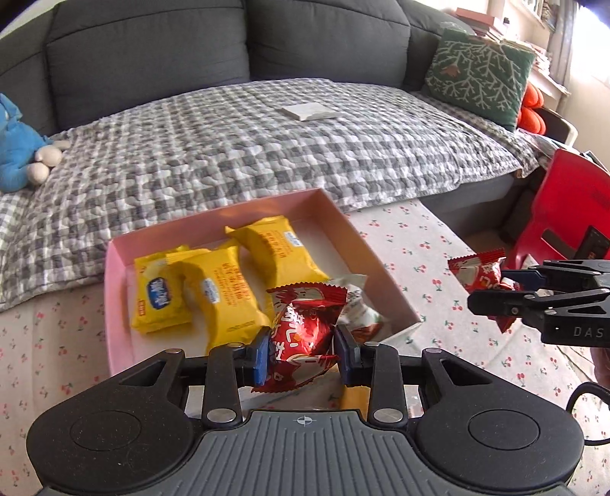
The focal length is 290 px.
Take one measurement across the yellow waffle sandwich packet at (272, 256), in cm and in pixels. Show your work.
True size ~ 4.8 cm
Endpoints: (257, 267), (298, 238)
Size in pixels = sqrt((298 - 257)**2 + (267 - 238)**2) = 50 px
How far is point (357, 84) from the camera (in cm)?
75.5
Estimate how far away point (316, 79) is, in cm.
70.3
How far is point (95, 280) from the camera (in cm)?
26.5
